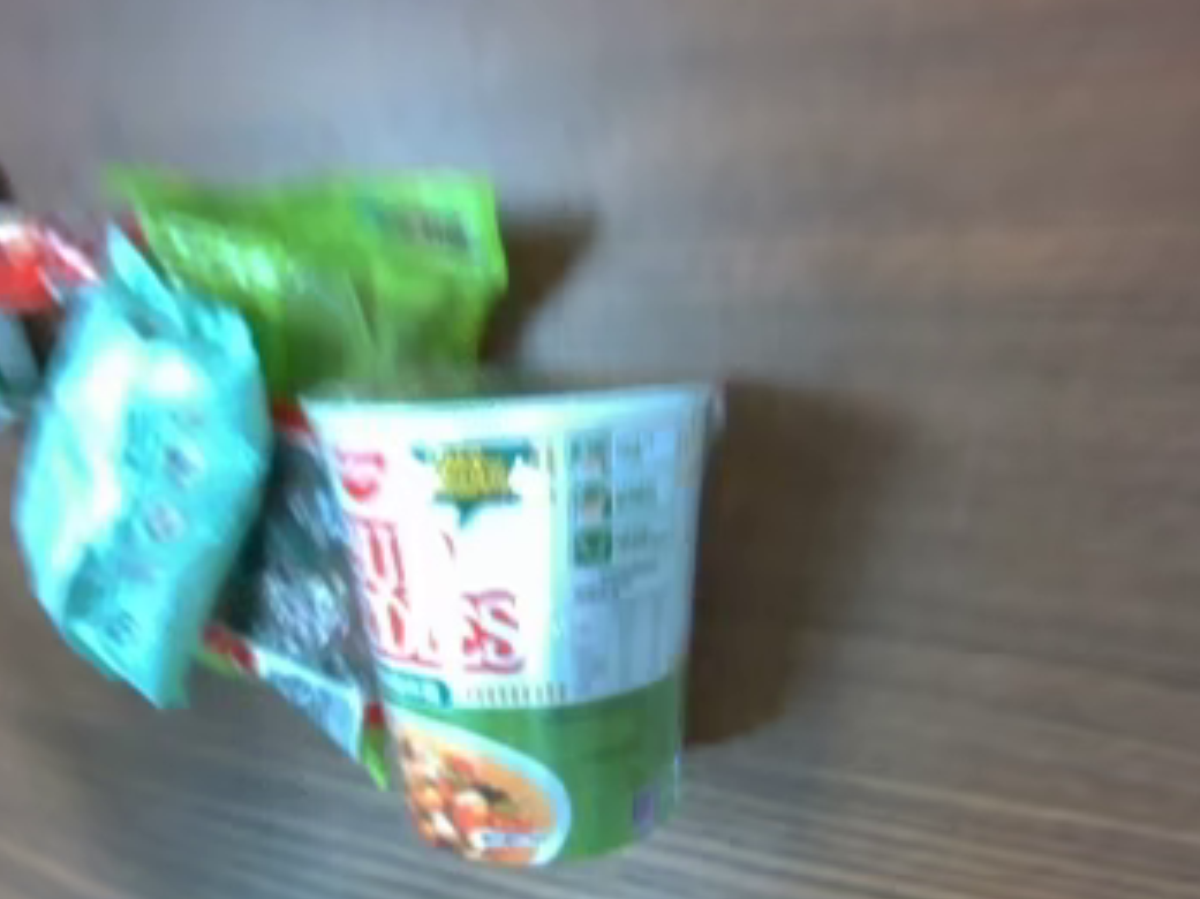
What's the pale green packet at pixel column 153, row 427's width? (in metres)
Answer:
About 0.074m
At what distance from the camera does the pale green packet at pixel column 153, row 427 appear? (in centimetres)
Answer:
About 32.0cm
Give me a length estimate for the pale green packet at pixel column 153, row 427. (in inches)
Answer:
About 4.3in
